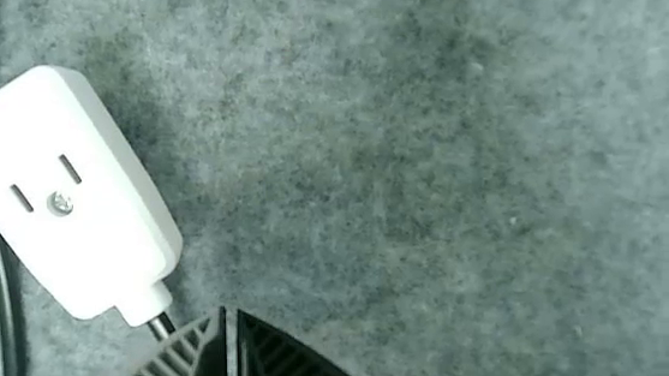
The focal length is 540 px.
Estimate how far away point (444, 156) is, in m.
0.130
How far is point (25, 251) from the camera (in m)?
0.115
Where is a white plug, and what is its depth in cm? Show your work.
Position in the image: (40, 154)
Opposite edges: (11, 246), (138, 161)
Span in pixels = sqrt((138 - 11)^2 + (246 - 161)^2) = 153 px
True span: about 3.2 cm
Depth = focal length * true span / span in pixels = 540 * 3.2 / 153 = 11.3 cm
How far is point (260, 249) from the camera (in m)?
0.134
